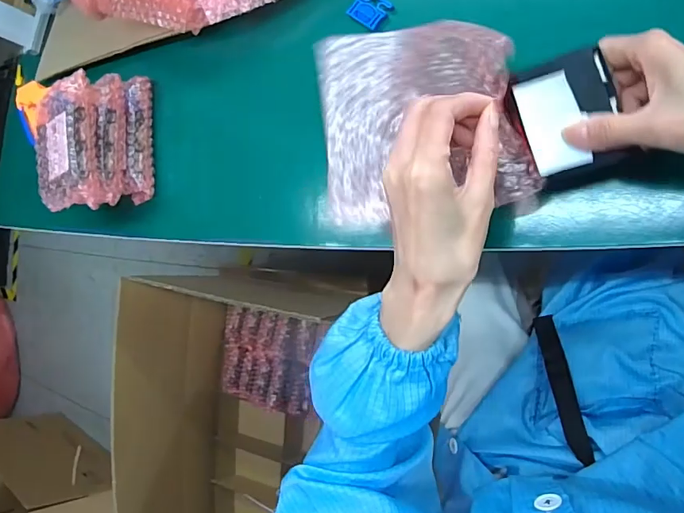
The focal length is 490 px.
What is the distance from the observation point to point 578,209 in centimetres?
32.3

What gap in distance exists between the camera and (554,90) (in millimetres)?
260

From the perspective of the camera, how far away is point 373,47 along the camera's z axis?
339 millimetres

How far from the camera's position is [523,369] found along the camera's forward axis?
54.0cm

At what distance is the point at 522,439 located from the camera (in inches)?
18.68

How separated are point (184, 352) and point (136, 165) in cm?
52.4

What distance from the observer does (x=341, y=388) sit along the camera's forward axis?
320 millimetres

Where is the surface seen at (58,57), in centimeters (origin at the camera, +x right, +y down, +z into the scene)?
(-40.8, -26.8, 57.3)

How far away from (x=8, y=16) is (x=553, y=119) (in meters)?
0.758

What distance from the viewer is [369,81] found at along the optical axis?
1.129ft

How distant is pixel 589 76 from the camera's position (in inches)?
9.82

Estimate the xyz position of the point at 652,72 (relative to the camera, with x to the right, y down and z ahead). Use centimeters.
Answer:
(17.6, -9.7, 22.1)

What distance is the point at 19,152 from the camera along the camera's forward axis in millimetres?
633

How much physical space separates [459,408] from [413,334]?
0.296 metres

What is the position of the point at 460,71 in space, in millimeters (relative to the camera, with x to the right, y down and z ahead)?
(79, -120, 300)

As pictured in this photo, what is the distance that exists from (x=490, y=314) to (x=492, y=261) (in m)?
0.075
